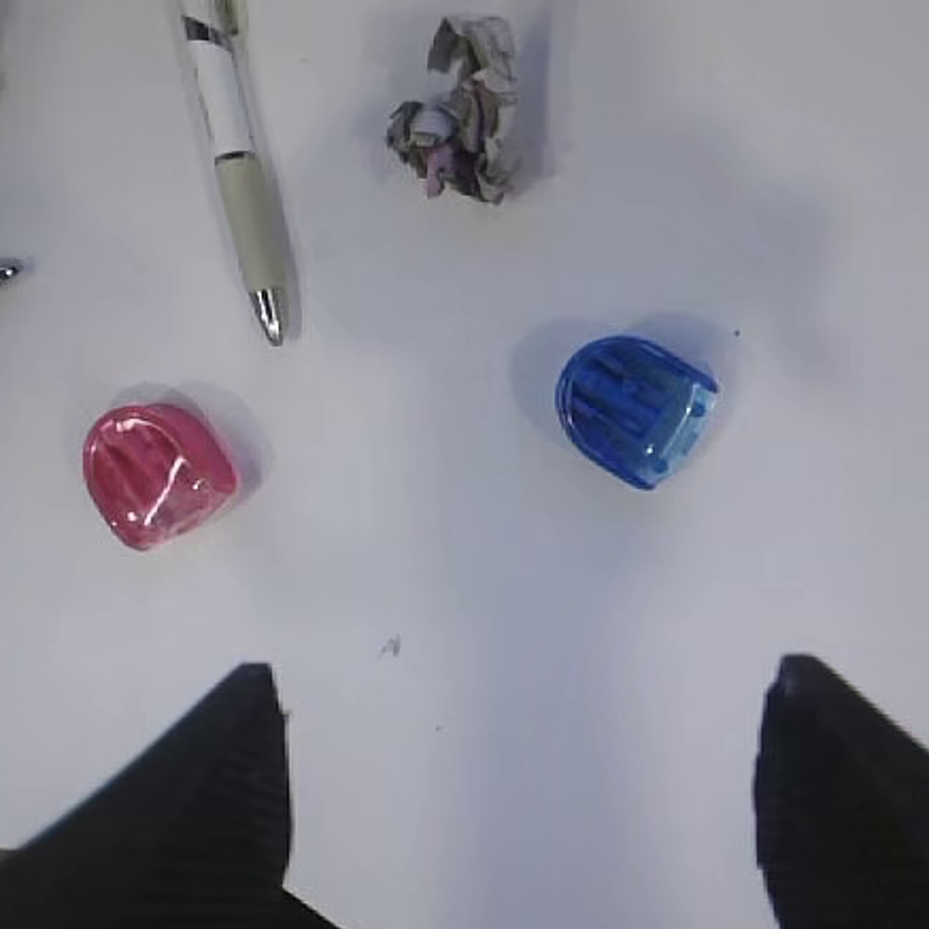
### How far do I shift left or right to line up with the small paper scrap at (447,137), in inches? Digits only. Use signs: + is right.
-0.6

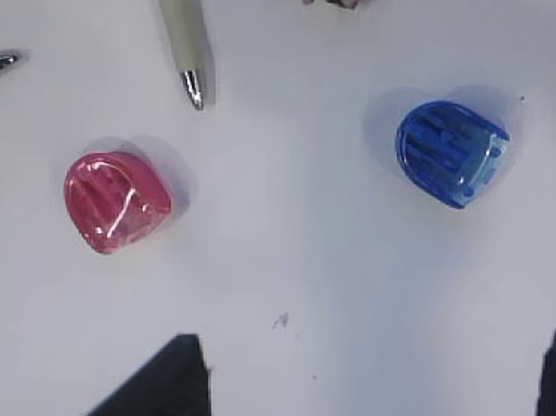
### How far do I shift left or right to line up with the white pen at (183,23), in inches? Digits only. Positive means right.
-2.8

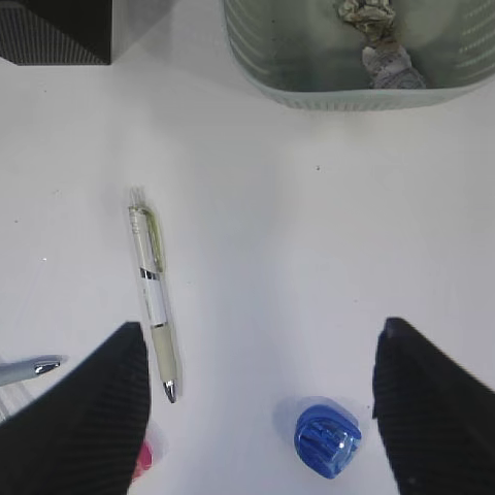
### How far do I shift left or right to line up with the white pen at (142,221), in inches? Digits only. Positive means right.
-3.0

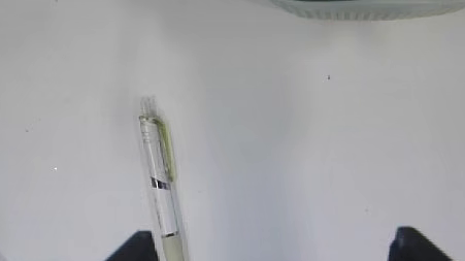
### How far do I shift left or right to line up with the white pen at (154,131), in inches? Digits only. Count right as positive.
-3.0

